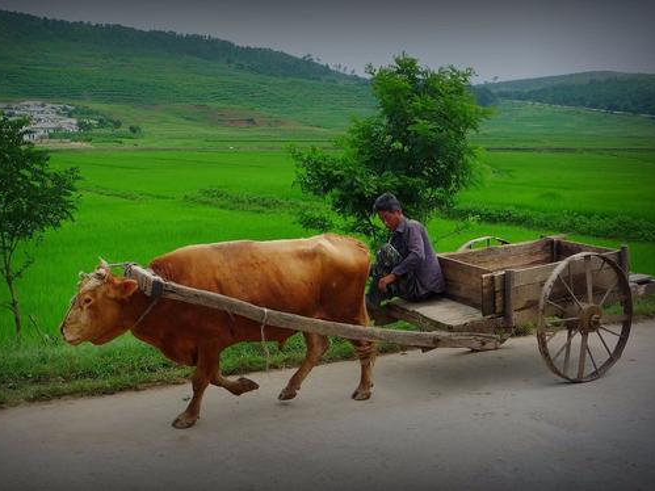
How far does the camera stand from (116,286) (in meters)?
4.41

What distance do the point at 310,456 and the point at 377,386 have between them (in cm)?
140

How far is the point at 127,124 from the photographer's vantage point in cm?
5074

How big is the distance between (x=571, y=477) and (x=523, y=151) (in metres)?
34.9

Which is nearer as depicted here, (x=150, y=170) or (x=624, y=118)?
(x=150, y=170)

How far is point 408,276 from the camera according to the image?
5669 mm

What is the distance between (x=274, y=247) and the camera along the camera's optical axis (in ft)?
16.6

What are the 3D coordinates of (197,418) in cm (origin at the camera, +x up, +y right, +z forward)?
(-117, -88, 469)

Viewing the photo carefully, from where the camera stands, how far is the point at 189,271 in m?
4.80

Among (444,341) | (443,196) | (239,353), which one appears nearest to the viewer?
(444,341)

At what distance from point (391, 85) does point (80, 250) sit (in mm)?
7109

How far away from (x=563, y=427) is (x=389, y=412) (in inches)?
45.8

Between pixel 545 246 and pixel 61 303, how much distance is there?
583 centimetres

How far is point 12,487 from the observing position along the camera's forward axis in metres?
3.77

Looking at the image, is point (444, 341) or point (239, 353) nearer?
point (444, 341)

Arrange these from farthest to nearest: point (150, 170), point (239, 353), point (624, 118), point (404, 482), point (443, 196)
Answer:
point (624, 118), point (150, 170), point (443, 196), point (239, 353), point (404, 482)

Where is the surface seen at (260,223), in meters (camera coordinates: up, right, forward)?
(0.48, -1.50, 15.54)

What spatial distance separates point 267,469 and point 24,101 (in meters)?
32.8

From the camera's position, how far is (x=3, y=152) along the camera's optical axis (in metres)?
7.20

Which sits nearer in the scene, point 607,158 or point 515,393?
point 515,393

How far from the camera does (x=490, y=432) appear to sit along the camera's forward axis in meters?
4.60

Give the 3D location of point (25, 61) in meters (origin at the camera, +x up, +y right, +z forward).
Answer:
(12.02, -19.67, 44.71)

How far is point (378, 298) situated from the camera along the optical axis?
5777 millimetres
